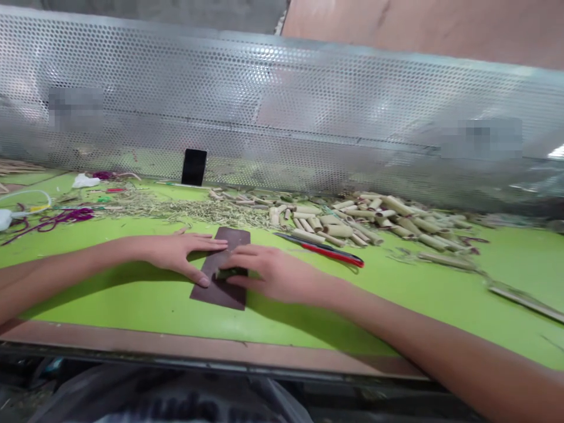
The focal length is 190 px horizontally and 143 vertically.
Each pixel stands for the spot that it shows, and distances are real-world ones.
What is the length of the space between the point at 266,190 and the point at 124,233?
554 mm

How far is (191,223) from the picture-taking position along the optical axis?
0.397 meters

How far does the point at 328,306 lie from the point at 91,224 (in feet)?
1.445

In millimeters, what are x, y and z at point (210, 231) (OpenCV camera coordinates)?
(-152, 61, 391)

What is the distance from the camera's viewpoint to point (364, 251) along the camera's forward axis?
50.9cm

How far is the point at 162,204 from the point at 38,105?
26.37 inches

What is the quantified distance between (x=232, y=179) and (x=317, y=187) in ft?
1.164

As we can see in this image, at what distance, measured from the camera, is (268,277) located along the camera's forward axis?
0.250m

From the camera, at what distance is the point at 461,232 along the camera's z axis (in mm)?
784

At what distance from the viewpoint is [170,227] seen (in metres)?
0.359

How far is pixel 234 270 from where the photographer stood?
283 millimetres

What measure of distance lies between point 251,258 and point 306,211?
349 millimetres

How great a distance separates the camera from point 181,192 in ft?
1.771

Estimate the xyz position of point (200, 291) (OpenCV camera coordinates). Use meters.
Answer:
(-0.113, 0.155, 0.249)

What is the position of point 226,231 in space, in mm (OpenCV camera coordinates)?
(-121, 62, 409)

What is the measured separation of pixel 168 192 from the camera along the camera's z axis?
1.706 feet

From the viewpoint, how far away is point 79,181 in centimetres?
36.8

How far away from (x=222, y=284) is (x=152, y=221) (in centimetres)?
24.3
